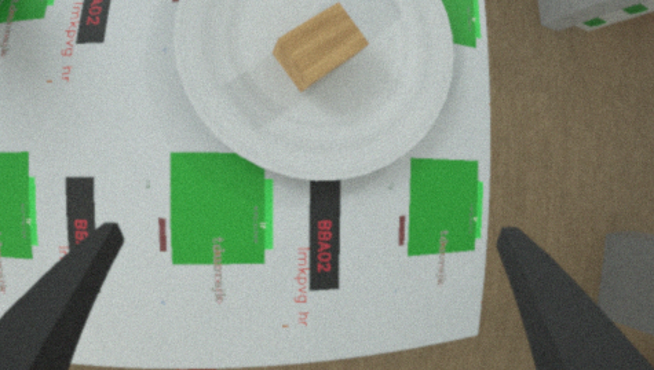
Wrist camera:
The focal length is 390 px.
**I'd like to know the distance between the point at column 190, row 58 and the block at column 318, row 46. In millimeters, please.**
Around 89mm.

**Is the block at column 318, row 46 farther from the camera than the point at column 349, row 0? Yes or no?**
No.

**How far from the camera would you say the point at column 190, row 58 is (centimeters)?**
Around 24.7cm.

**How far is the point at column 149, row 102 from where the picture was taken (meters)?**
Around 0.255m.

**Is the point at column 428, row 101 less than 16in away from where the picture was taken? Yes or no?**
Yes.

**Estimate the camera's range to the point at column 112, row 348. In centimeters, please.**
Around 25.2cm.

